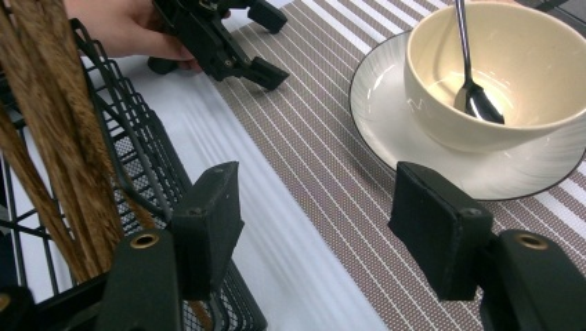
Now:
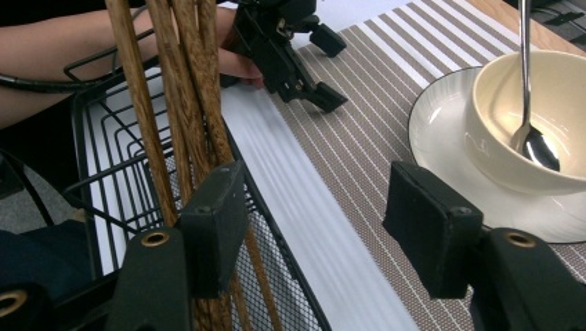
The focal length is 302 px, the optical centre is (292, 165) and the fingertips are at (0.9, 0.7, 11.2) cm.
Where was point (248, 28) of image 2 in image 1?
[168, 3]
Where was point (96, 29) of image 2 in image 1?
out of view
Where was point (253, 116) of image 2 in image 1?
[193, 101]
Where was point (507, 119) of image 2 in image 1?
[451, 78]
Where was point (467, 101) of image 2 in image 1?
[403, 59]
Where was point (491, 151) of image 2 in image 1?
[437, 114]
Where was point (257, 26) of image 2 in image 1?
[176, 1]
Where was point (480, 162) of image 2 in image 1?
[427, 126]
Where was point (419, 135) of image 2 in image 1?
[363, 103]
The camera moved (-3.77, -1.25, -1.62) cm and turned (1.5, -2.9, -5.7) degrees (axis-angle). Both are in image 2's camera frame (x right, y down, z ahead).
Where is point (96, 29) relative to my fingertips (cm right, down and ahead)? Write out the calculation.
In image 1: out of view, so can't triangulate
Depth ≈ 26.2 cm
Right of the camera ≈ -17.2 cm
Down from the camera ≈ -12.0 cm
From the fingertips = (right, down, depth) − fingertips = (-17.2, -12.0, 26.2) − (0.9, 0.7, 11.2) = (-18.1, -12.7, 15.0) cm
Between the fingers? no
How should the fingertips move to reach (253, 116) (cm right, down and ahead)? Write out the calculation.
In image 1: (193, 101)
Lens distortion: small
With the camera's turn undone = (193, 101) rotated by (-1.5, 2.9, 5.7) degrees = (216, 102)
Shift in x = 216 − 253 = -37 px
Pixels from centre = 216 − 292 = -76 px
Depth = (focal length × move right − pixels from centre × move ahead) ÷ shift = (302 × (-3.77) − (-76) × (-1.62)) ÷ (-37) = (-1138.54 − 123.12) ÷ (-37) = -1261.66 ÷ (-37) = 34.1 cm
Right of the camera = (x − centre x) × depth ÷ focal length = (253 − 292) × 34.1 ÷ 302 = -4.4 cm
Down from the camera = (y − centre y) × depth ÷ focal length = (116 − 165) × 34.1 ÷ 302 = -5.5 cm
From the fingertips = (right, down, depth) − fingertips = (-4.4, -5.5, 34.1) − (0.9, 0.7, 11.2) = (-5.3, -6.2, 22.9) cm
Between the fingers? no
